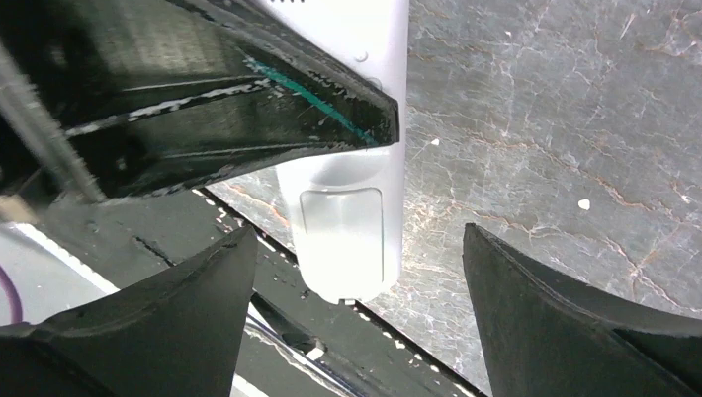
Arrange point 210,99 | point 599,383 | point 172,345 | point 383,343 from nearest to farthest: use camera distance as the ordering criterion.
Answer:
point 599,383
point 172,345
point 210,99
point 383,343

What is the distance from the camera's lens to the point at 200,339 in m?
0.100

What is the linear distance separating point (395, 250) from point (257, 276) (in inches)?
6.95

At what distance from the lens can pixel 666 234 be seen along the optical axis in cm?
25.2

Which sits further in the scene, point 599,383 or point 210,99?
point 210,99

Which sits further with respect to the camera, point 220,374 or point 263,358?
point 263,358

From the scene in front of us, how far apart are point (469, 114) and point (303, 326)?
195 millimetres

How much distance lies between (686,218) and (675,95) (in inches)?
2.95

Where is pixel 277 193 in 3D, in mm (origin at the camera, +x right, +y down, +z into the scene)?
(-50, -4, 293)

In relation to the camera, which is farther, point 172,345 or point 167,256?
point 167,256

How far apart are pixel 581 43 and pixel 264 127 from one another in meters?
0.198

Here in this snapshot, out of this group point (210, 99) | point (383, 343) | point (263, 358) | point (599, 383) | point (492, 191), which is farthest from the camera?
point (263, 358)

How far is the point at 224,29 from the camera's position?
9.5cm

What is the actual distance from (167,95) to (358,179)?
0.061 meters

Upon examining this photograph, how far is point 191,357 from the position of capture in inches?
3.74

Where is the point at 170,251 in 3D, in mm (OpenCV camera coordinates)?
(-134, 39, 322)

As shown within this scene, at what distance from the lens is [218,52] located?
0.330ft

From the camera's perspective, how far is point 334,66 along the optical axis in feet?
0.345

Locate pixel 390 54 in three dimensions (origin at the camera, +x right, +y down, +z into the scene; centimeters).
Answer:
(1.0, -3.8, 11.0)

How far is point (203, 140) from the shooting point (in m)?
0.117

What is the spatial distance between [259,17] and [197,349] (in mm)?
77

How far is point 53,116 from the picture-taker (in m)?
0.095

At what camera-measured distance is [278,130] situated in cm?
11.6
